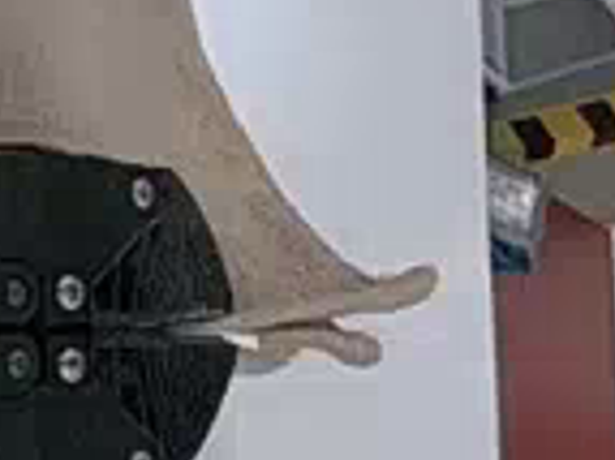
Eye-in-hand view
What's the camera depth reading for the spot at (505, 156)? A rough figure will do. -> 2.4 m or so.
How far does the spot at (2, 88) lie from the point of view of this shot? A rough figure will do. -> I'd say 0.3 m.
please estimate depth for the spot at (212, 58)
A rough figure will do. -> The depth is 0.4 m.
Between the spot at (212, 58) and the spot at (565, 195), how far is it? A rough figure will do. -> Approximately 2.3 m.
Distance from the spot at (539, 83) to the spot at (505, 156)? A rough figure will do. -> Looks like 0.2 m.
